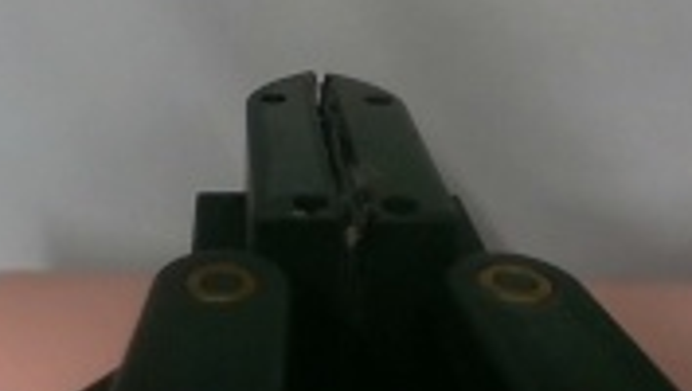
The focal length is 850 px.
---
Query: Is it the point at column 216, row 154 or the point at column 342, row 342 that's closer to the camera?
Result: The point at column 342, row 342.
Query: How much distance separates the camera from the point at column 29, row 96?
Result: 12.3 cm.
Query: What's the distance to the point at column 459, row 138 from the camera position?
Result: 13.0 cm.
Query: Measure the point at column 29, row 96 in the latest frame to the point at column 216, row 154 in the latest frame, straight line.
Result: 3.0 cm.
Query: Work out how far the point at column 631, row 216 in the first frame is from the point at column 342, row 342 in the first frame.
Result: 7.0 cm.
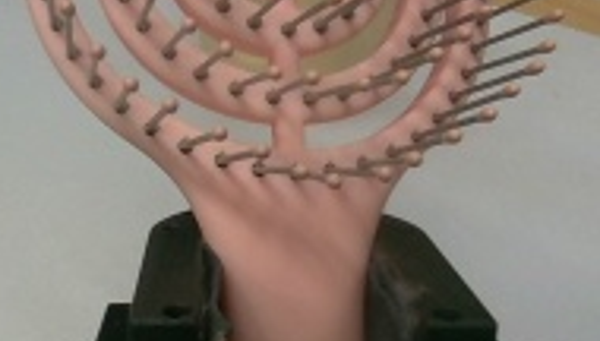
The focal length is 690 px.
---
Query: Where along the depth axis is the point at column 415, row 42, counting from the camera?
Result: 8.2 cm.
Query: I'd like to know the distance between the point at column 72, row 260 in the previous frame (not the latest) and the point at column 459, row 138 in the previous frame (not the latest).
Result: 6.0 cm.
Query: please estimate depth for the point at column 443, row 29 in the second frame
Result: 8.2 cm.
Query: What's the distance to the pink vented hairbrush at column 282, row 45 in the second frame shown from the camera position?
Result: 7.9 cm.
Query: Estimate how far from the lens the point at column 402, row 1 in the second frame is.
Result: 8.3 cm.
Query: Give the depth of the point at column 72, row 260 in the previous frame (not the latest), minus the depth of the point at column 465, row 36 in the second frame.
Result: 3.6 cm.
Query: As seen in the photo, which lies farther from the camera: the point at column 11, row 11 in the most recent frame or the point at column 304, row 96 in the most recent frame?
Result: The point at column 11, row 11 in the most recent frame.
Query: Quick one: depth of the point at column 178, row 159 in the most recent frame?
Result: 7.8 cm.
